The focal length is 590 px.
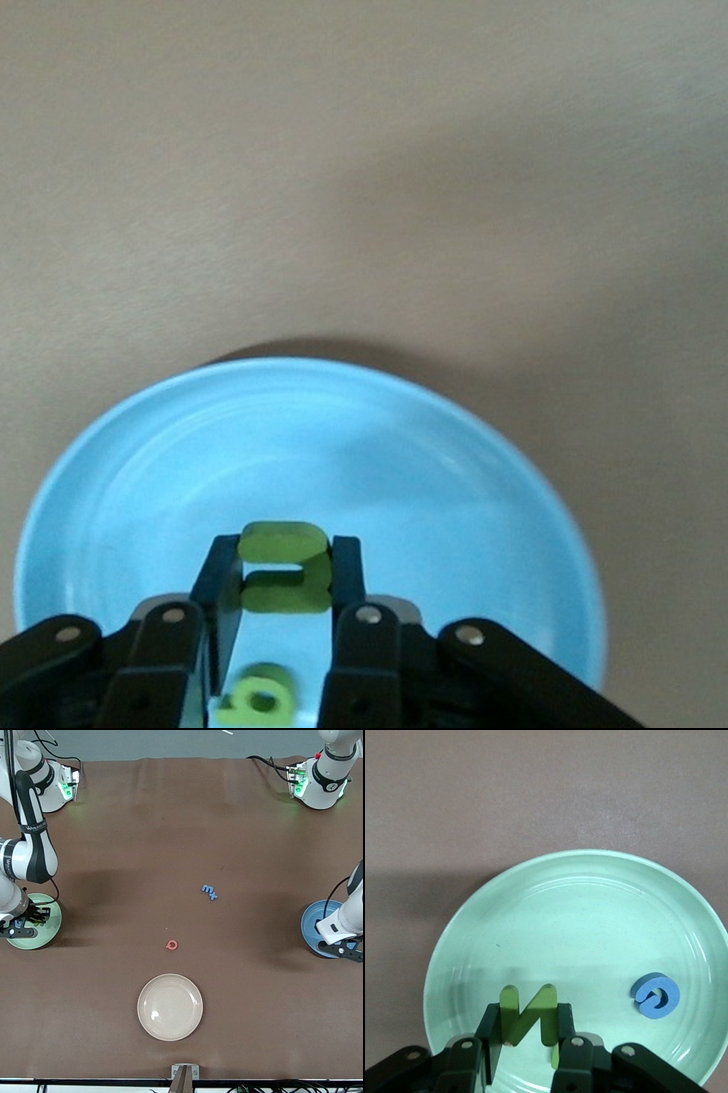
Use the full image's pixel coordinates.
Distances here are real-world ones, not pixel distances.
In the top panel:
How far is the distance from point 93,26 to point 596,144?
165mm

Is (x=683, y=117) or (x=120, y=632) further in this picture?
(x=683, y=117)

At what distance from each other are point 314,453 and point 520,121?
0.127 meters

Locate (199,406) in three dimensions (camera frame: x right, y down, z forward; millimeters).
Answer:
(-56, 14, 196)

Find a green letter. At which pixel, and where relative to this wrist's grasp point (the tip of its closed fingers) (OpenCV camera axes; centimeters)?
(284, 541), offset (0.2, -1.9, -1.6)

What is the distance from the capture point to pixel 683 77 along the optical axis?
0.598 feet

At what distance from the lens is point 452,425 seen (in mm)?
184

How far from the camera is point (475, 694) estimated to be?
103mm

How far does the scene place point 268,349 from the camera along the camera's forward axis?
20.4 centimetres

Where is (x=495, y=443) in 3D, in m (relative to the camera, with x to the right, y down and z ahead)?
(0.039, 0.024, 0.178)

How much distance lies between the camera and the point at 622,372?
0.659 feet

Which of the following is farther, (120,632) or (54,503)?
(54,503)

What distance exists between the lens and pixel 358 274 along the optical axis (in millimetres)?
198

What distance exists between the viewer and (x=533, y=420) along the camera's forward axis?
205 millimetres

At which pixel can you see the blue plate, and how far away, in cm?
(309, 440), 20.4 cm

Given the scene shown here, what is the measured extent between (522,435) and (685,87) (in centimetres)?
11.8

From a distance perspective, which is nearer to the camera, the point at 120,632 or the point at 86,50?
the point at 120,632

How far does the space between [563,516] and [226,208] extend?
0.145m

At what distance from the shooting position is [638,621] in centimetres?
21.9
